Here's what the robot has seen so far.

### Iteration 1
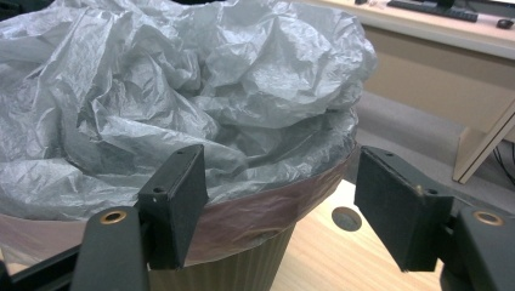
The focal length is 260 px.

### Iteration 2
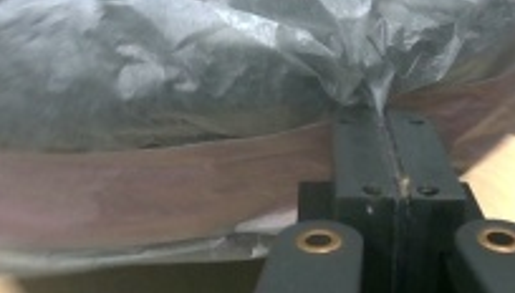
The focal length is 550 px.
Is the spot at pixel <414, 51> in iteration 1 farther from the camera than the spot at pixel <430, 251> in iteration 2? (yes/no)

Yes

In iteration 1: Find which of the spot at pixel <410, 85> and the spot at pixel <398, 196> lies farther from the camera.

The spot at pixel <410, 85>

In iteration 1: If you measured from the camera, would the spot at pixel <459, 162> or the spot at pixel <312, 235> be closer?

The spot at pixel <312, 235>

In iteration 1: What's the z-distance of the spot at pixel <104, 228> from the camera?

About 61mm

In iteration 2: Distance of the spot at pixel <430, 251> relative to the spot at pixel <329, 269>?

About 21mm

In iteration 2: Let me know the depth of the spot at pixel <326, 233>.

About 73mm

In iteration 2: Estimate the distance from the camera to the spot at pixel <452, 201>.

About 77mm

